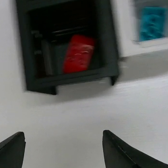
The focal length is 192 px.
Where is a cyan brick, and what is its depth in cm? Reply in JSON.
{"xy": [153, 23], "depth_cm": 26.8}
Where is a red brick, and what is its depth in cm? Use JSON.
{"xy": [78, 53], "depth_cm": 26.8}
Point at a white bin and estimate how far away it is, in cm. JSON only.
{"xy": [166, 22], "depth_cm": 28.1}
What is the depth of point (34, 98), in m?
0.348
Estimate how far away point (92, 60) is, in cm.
30.2
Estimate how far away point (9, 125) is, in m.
0.358
